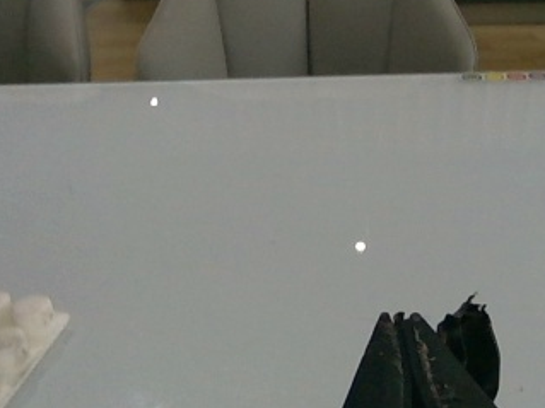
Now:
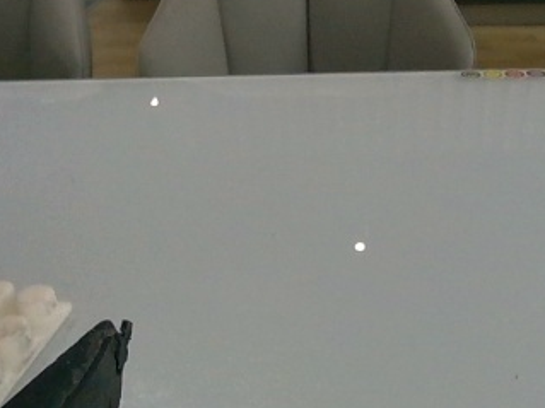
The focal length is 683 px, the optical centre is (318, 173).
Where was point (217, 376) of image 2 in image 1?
[217, 388]
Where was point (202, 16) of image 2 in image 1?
[201, 18]
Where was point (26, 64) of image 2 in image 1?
[24, 67]
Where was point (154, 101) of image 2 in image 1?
[153, 103]
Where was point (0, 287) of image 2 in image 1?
out of view
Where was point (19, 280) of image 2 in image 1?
[16, 290]
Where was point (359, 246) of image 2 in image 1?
[360, 253]
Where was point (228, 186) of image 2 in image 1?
[227, 192]
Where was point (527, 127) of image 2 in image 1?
[529, 130]
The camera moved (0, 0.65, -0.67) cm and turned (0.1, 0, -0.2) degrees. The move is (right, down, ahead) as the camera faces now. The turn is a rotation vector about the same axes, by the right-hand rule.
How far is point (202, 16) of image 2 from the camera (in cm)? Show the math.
In image 1: (201, 18)
Lens distortion: small
With the camera's turn undone = (201, 18) rotated by (-0.1, 0, 0.2) degrees = (202, 19)
Shift in y = 19 − 16 = 3 px, too small to triangulate
Depth by eye ≈ 99.6 cm
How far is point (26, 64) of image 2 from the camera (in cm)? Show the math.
In image 1: (24, 67)
Lens distortion: small
With the camera's turn undone = (24, 67) rotated by (-0.1, 0, 0.2) degrees = (24, 67)
Shift in y = 67 − 64 = 3 px, too small to triangulate
Depth by eye ≈ 105.0 cm
